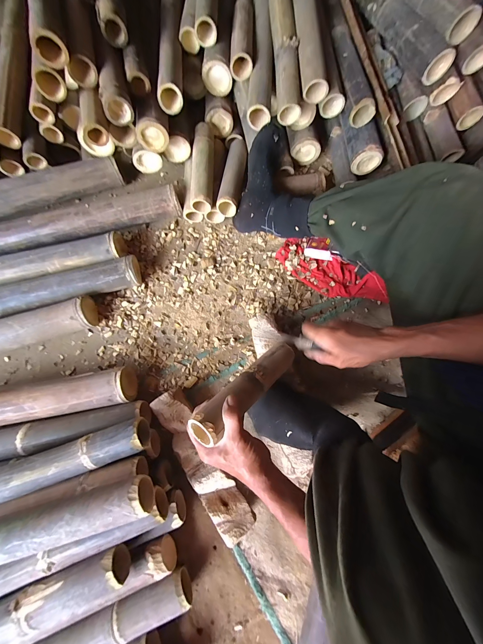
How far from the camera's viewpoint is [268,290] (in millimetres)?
641

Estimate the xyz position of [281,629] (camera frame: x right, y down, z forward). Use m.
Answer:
(0.075, 0.569, 0.465)

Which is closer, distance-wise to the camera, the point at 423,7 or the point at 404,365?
the point at 404,365

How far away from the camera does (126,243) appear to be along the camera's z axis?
2.210 feet

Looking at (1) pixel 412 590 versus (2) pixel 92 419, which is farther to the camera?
(2) pixel 92 419

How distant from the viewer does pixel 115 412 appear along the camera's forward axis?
0.53 metres

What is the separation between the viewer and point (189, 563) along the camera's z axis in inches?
19.55

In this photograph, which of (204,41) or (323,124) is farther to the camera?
(323,124)

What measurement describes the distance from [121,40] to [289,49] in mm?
365

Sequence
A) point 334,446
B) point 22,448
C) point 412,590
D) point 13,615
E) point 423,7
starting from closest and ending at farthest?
point 412,590, point 334,446, point 13,615, point 22,448, point 423,7

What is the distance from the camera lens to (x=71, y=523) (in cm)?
38.2

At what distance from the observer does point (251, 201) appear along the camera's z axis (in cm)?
61.8

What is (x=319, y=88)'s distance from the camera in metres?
0.55

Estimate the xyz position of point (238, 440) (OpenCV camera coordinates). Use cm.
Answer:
(-0.4, 16.7, 35.6)

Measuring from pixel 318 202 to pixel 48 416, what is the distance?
72.4cm

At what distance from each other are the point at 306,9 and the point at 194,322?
2.537 feet

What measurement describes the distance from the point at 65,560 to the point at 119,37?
1.00 m

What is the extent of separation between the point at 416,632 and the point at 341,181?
2.524 feet

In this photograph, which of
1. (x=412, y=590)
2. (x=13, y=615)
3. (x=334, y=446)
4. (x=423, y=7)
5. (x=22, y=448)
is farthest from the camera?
(x=423, y=7)

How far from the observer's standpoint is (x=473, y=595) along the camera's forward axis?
0.10m

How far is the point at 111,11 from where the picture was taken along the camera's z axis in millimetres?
502

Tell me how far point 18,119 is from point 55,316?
1.599ft

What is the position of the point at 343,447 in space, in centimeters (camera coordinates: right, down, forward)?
(12.3, 15.2, 30.5)
